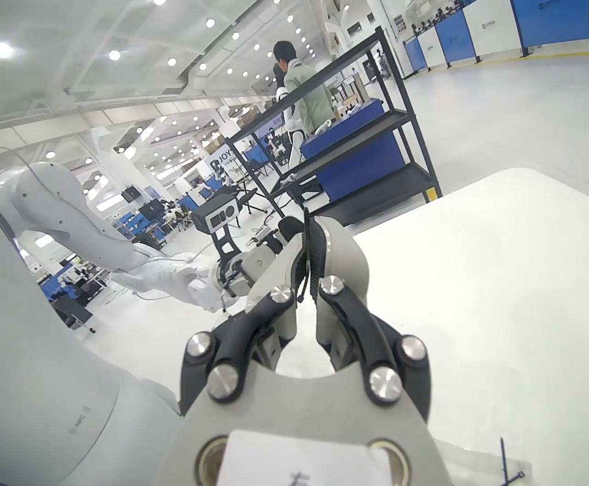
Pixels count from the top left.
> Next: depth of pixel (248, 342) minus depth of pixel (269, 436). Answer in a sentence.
Pixel (248, 342) is 21 millimetres farther back.
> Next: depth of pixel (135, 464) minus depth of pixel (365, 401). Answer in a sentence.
Pixel (135, 464) is 263 millimetres farther back.
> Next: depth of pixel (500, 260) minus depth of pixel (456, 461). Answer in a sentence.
Pixel (500, 260) is 131 millimetres farther back.
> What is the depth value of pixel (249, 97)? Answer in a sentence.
I'd say 6029 millimetres.
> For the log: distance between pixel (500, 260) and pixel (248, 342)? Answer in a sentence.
It's about 420 millimetres.
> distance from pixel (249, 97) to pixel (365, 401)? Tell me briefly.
Somewhere around 7230 millimetres.
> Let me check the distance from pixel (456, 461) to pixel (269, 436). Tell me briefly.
Best guess: 281 millimetres.
